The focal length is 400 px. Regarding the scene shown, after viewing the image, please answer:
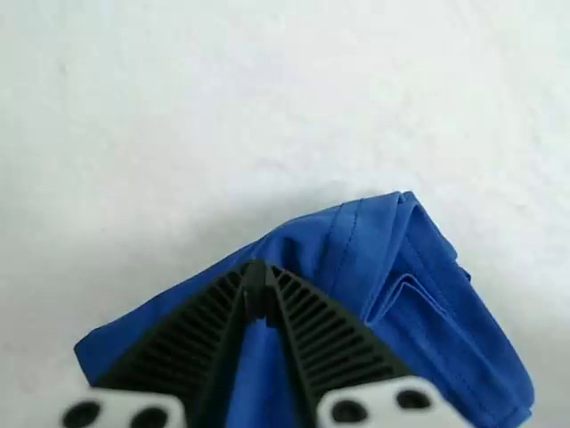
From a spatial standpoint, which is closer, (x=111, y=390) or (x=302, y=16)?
(x=111, y=390)

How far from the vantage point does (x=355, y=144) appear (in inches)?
6.82

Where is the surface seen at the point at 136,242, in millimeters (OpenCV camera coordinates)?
(-61, 14, 177)

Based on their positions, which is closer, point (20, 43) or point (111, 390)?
point (111, 390)

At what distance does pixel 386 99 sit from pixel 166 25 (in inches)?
3.79

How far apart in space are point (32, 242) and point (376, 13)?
6.93 inches

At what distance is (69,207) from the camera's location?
175 millimetres

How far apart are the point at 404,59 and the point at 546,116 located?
6.5 centimetres

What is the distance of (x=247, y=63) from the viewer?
170 millimetres

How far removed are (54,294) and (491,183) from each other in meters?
0.196

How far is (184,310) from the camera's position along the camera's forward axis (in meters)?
0.102

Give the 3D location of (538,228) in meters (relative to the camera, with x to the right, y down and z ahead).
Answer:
(0.114, 0.009, 0.177)

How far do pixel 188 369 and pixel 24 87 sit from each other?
148 mm

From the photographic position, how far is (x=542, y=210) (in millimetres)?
176

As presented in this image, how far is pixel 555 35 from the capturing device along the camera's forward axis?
0.170 metres

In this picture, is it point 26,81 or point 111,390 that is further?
point 26,81

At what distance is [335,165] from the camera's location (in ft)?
0.571

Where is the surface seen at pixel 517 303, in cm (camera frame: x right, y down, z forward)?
(10.7, 4.2, 18.0)

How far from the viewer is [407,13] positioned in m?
0.169

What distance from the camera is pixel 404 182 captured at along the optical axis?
17.5cm

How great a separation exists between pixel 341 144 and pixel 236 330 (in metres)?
0.098
